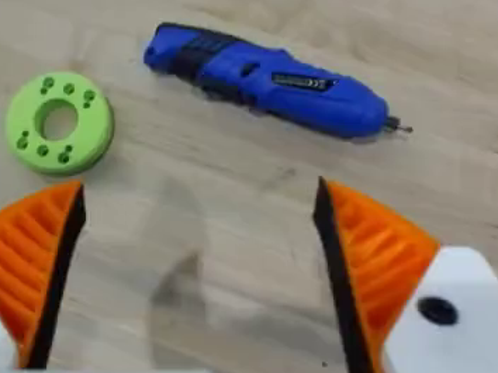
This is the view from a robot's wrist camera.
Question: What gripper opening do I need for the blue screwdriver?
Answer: about 4.9 cm

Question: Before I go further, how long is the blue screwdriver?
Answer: about 21.8 cm

